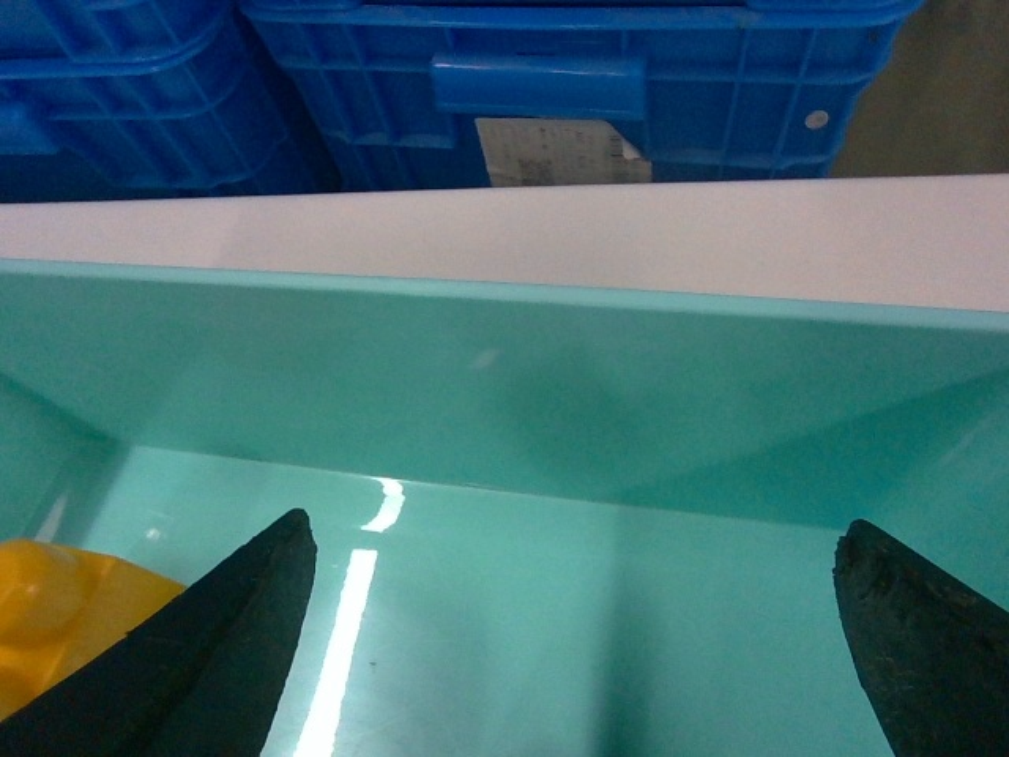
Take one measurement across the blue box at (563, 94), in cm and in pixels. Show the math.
Physical span ≈ 28.7 cm
Edges: (303, 94), (858, 94)
Span in the image = 858 − 303 = 555 px
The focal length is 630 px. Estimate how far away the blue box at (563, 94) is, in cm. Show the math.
Depth = focal length × physical span / span in the image = 630 × 28.7 / 555 = 32.6 cm
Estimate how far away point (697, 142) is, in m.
0.324
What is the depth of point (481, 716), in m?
0.186
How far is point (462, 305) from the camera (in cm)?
13.9
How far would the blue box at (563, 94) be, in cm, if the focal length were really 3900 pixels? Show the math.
Depth = focal length × physical span / span in the image = 3900 × 28.7 / 555 = 201.7 cm
